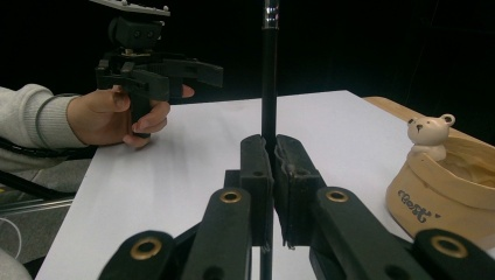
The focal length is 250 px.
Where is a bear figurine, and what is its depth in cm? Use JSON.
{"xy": [426, 127], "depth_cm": 20.0}
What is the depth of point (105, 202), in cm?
26.0
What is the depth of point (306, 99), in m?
0.532
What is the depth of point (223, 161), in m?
0.327
